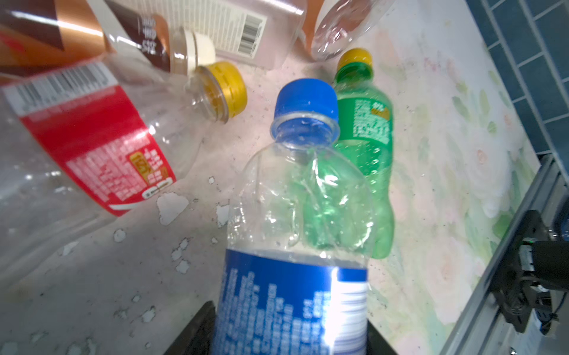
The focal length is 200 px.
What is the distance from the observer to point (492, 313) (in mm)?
260

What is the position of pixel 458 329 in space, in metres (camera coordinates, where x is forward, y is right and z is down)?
(0.228, 0.209, 0.144)

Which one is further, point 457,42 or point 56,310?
point 457,42

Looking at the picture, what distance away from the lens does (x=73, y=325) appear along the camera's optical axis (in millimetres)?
106

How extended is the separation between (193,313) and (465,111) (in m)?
0.45

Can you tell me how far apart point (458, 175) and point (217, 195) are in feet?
1.07

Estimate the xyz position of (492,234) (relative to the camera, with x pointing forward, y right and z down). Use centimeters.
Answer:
(29.1, 31.6, 5.5)

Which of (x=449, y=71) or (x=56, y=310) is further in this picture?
(x=449, y=71)

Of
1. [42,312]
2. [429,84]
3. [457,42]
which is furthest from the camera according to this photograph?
[457,42]

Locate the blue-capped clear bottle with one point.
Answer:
[295, 215]

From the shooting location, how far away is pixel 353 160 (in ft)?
0.43

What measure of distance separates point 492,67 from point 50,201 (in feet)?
2.10

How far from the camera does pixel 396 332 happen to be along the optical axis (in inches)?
7.55

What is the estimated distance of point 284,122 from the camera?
0.292 ft

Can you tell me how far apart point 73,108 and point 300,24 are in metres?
0.14

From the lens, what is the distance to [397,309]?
0.646ft

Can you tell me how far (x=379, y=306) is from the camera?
0.620 ft

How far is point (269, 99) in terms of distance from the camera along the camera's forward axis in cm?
17.8
